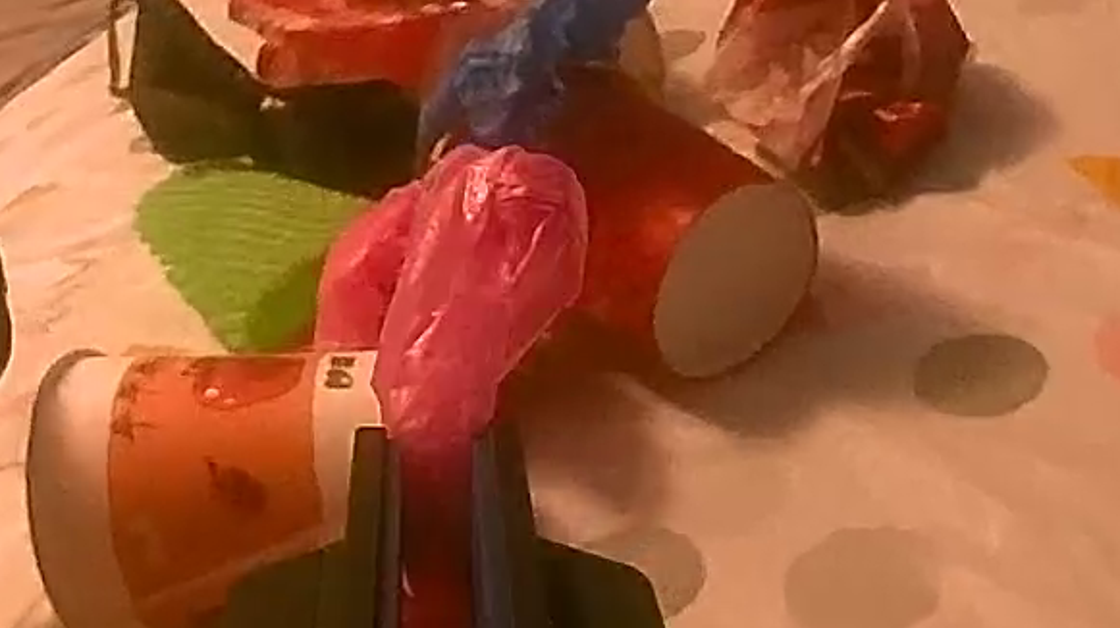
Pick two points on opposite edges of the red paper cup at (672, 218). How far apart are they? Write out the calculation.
Physical size ≈ 4.9 cm
Opposite edges: (605, 324), (720, 143)
Size in pixels = √((720 − 605)² + (324 − 143)²) = 214 px
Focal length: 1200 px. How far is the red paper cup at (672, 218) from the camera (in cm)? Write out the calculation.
Distance = focal length × physical size / size in pixels = 1200 × 4.9 / 214 = 27.5 cm
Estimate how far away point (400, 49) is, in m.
0.329
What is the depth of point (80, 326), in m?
0.418
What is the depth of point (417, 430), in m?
0.110
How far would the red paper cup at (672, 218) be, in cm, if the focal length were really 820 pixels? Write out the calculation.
Distance = focal length × physical size / size in pixels = 820 × 4.9 / 214 = 18.8 cm
